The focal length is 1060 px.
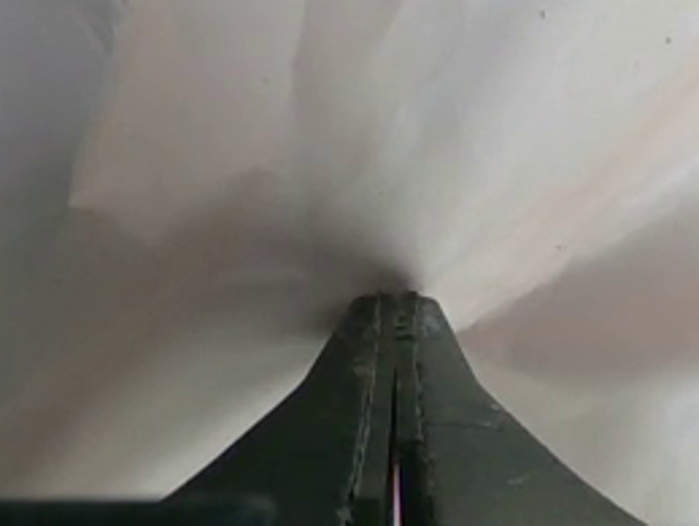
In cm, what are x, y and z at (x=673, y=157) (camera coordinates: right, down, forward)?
(5.8, -1.9, 18.7)

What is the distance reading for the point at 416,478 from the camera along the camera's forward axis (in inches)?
3.48

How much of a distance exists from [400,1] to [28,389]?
74 millimetres

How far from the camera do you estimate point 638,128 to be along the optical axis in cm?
17.9

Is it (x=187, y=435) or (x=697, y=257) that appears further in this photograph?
(x=697, y=257)

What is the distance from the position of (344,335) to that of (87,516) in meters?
0.090

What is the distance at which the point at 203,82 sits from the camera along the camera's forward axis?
0.451 feet

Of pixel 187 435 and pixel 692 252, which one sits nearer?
pixel 187 435

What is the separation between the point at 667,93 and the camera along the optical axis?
178 mm

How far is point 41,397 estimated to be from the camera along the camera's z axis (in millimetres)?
149

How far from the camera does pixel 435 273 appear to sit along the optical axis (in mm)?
166

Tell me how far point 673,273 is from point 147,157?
0.106 meters

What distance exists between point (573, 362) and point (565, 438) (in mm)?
17

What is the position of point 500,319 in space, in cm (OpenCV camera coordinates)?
(2.6, 1.0, 18.2)

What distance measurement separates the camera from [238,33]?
0.448 feet

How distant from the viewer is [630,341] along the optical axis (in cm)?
19.9

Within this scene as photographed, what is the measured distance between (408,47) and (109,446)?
0.072m

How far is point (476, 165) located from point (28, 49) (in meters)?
0.070

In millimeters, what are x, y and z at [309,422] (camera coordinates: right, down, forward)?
(-4, 14, 98)

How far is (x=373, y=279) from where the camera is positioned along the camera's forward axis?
6.30 inches
